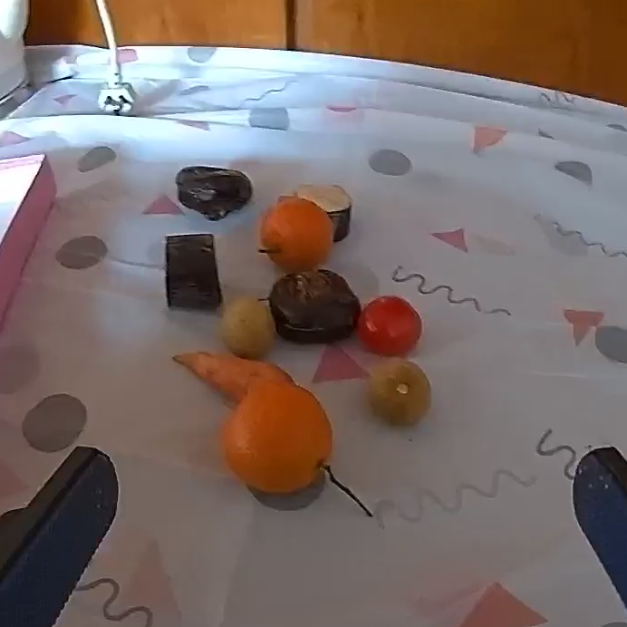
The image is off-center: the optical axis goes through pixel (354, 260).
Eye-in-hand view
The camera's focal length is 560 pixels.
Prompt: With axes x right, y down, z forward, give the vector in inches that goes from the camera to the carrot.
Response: [-1.8, 1.4, 9.1]

